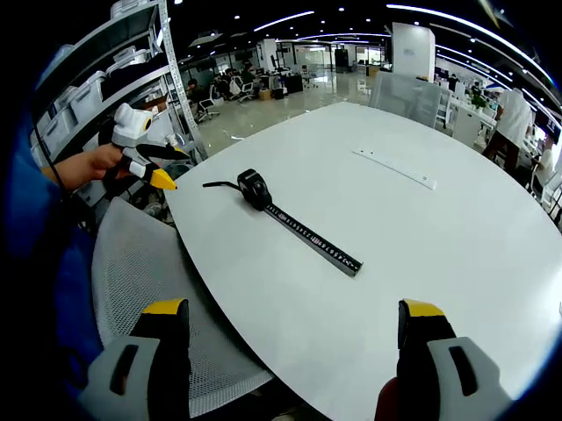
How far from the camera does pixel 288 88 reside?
4.143 m

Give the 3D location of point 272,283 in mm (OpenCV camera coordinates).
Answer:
(-28, 122, 317)

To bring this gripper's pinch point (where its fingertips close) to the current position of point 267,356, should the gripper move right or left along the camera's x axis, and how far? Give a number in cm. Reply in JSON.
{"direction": "left", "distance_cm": 3.7}

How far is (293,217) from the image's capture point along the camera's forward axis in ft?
1.356

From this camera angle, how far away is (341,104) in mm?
968

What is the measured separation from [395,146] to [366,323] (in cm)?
60.7

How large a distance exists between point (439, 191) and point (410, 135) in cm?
37.3

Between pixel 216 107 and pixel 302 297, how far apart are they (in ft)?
19.060

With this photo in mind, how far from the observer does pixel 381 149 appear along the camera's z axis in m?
0.562

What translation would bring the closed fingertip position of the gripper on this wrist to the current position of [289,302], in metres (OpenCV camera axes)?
(-0.003, 0.084, 0.165)

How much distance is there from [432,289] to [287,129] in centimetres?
78.3

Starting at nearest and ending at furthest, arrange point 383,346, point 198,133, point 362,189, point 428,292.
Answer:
point 383,346 → point 428,292 → point 362,189 → point 198,133

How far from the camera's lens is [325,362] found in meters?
0.213

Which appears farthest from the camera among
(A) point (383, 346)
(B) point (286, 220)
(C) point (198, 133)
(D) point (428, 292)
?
(C) point (198, 133)

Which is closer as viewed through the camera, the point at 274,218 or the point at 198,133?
the point at 274,218

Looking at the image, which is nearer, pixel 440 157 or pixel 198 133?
pixel 440 157

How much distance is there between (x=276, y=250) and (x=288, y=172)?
26.1 cm

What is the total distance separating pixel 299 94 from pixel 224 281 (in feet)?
16.834

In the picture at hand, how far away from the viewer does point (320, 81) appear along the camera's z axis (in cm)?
481.0

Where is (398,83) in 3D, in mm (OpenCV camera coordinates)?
(662, -796, 768)

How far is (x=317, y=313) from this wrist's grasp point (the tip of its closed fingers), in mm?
180

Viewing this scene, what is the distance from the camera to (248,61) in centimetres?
460.6

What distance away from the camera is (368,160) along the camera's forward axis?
0.531 meters

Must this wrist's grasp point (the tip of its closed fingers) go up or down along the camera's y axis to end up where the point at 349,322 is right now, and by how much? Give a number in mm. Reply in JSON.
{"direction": "down", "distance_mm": 109}

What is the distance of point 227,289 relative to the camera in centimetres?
31.8

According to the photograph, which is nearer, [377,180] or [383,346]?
[383,346]

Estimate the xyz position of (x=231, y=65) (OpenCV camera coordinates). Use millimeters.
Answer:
(-1903, -5008, 4499)
